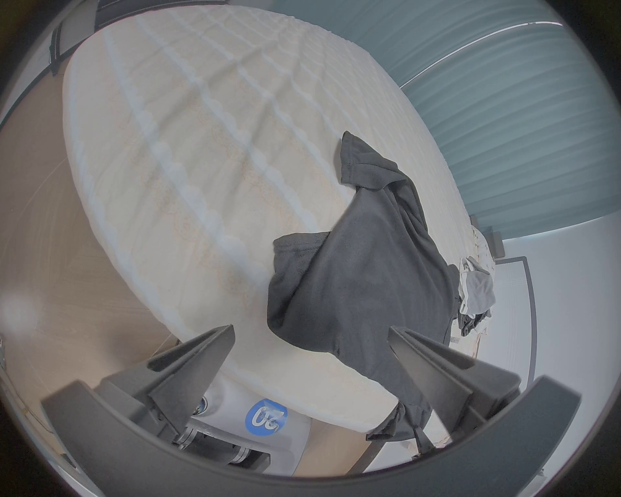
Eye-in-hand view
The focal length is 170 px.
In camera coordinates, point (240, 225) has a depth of 5.3 inches.
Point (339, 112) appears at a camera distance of 9.8 inches.
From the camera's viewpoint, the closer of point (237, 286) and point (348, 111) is point (237, 286).
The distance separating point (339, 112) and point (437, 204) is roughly 17.3 inches.
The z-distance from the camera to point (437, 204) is 18.3 inches.
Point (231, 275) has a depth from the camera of 4.9 inches.
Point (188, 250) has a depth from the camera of 4.4 inches.
